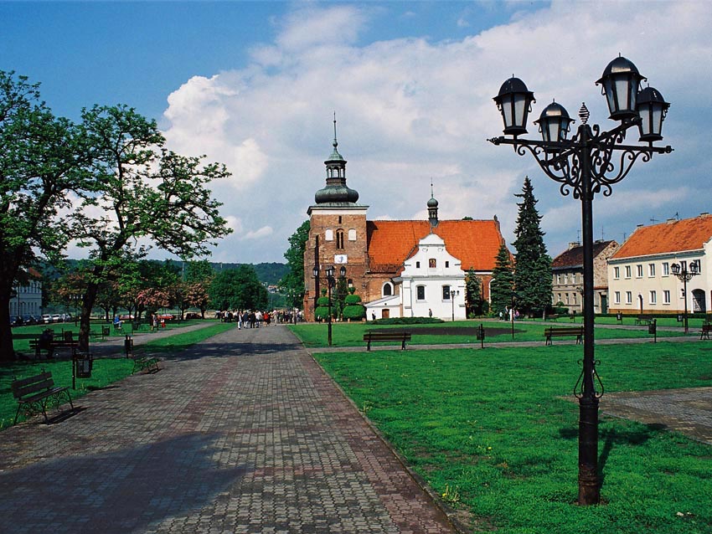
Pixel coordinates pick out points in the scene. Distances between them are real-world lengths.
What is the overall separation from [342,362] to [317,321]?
46442 mm

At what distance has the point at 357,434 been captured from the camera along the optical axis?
10.4 metres

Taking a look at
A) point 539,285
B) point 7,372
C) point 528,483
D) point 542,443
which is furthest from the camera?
point 539,285

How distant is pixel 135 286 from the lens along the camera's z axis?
2320 centimetres

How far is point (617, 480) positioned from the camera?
7297 mm

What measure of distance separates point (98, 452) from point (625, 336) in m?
29.3

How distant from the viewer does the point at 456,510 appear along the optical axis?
6469mm

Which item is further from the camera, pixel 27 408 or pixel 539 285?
pixel 539 285

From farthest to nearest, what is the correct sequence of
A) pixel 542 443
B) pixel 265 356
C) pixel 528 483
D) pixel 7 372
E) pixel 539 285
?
pixel 539 285, pixel 265 356, pixel 7 372, pixel 542 443, pixel 528 483

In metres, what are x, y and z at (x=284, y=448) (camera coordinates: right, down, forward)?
(-1.05, 2.66, 9.59)

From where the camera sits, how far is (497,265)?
226ft

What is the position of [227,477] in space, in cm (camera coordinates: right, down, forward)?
(-158, 259, 803)

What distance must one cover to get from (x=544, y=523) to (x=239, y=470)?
3987 mm

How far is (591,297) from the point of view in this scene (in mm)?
6738

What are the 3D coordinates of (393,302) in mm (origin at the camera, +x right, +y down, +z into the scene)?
(3806, 3635, 66688)

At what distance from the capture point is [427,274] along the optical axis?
6644 cm

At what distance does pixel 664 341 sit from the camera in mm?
29641

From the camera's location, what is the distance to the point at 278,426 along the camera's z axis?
37.1 ft

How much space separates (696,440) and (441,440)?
360 cm

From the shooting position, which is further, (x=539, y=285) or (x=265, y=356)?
(x=539, y=285)

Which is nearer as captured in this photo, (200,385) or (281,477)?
(281,477)

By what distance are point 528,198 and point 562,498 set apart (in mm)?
61333

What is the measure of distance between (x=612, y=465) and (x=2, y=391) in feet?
48.0
